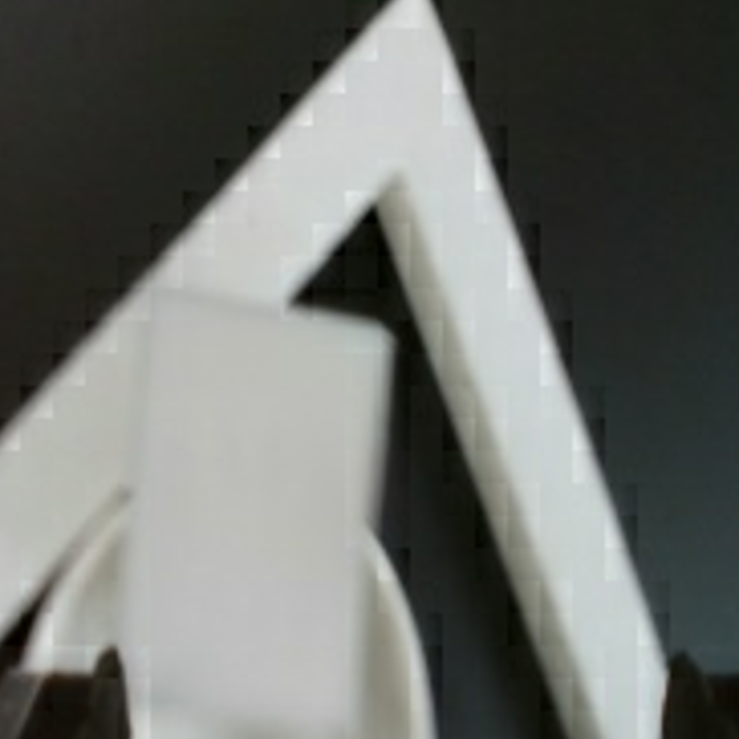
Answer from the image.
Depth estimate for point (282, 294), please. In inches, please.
5.8 inches
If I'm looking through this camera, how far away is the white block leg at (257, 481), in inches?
4.2 inches
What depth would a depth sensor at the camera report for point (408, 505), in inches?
7.3 inches
